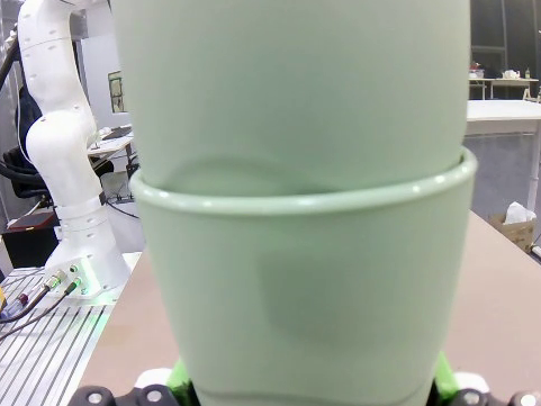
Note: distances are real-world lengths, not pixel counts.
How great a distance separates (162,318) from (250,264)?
0.48 meters

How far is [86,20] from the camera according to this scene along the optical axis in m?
5.60

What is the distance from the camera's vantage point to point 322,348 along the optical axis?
2.75 inches

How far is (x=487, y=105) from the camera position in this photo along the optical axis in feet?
6.67

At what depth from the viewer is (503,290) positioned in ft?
1.46

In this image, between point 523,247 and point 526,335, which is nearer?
point 526,335

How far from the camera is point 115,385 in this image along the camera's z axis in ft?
1.25

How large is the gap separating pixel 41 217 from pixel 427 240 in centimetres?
272.9

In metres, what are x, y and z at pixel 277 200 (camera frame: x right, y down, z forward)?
(0.001, 0.000, 0.061)

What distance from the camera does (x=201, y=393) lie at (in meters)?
0.09

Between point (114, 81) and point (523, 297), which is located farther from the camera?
point (114, 81)

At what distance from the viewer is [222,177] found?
63 millimetres

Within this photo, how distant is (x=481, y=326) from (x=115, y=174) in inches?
100.12

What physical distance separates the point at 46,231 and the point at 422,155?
244.7cm

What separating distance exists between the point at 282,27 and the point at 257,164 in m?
0.02

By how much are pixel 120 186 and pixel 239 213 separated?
2.71 m

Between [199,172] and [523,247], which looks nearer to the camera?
[199,172]

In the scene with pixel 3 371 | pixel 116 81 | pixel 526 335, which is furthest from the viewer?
pixel 116 81

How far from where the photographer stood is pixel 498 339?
369 mm

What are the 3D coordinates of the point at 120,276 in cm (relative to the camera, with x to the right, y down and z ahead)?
(-34.1, 16.4, 86.0)

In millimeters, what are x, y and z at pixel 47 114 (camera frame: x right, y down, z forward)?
(-443, -177, 701)

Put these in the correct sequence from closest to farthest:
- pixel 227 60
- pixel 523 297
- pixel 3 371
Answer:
pixel 227 60
pixel 523 297
pixel 3 371

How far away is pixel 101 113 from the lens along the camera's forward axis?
363.7 centimetres
